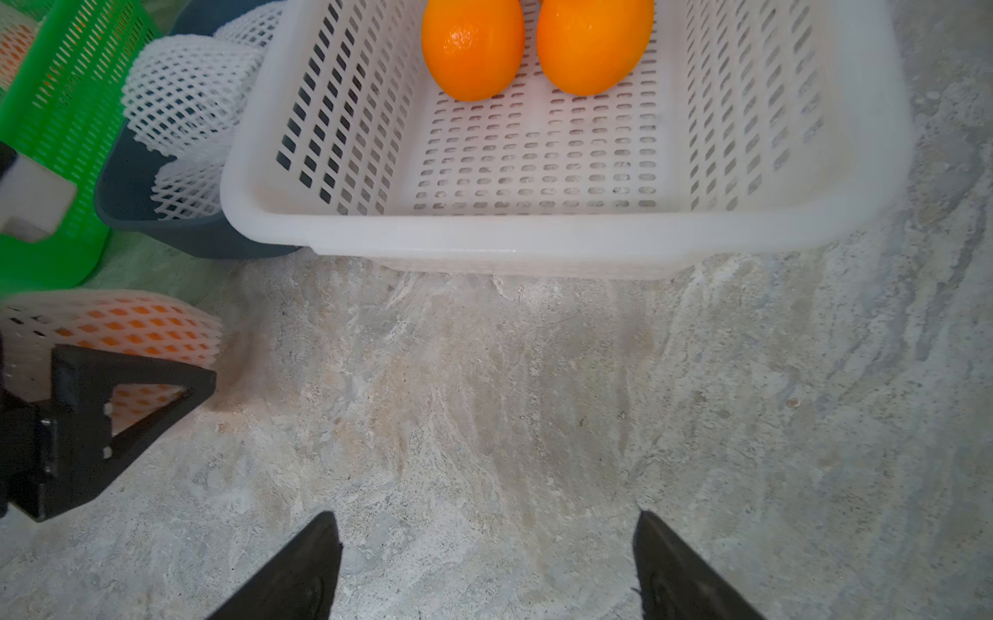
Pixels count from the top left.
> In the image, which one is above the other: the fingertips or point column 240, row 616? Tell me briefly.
The fingertips appear above point column 240, row 616 in the image.
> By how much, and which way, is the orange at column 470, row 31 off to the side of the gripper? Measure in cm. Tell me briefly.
From here, 0.9 centimetres to the left.
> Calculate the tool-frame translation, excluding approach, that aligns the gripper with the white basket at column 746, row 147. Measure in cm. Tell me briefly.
You'd move 12.5 centimetres to the right and 8.6 centimetres up.
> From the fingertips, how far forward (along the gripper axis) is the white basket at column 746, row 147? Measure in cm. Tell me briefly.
I'd say 12.2 centimetres.
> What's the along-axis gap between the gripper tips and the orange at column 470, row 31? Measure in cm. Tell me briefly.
23.0 centimetres more.
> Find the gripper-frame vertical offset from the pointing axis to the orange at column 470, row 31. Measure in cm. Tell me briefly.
Go 15.0 centimetres up.
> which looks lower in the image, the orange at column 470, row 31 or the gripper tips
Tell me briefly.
The gripper tips are lower in the image.
